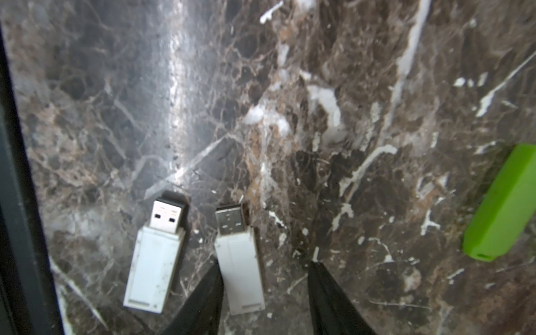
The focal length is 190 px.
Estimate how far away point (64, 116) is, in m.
0.073
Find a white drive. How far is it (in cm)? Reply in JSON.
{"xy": [238, 255], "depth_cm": 8.9}
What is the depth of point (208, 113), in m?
0.077
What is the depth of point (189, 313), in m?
0.064
